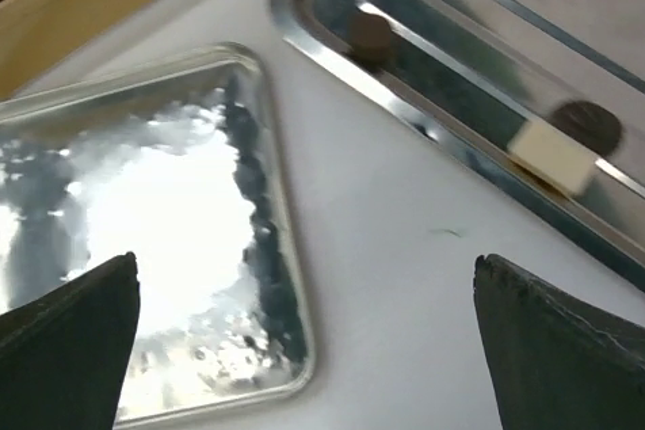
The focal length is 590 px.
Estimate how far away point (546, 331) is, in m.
0.10
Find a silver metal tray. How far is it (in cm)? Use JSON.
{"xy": [113, 167], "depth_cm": 31.4}
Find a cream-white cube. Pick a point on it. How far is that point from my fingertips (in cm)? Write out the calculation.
Where the fingertips would meet: pixel (305, 266), depth ≈ 15.0 cm
Cream-white cube: pixel (548, 153), depth ≈ 26.7 cm
Ahead = object depth - fingertip depth = 26.7 - 15.0 = 11.7 cm
Right of the fingertips ≈ 11.0 cm
Down from the fingertips ≈ -3.8 cm
Total distance = sqrt(ahead^2 + right^2 + down^2) = sqrt(11.7^2 + 11.0^2 + (-3.8)^2) = 16.5 cm
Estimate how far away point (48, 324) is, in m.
0.10
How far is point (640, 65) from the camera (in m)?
0.28
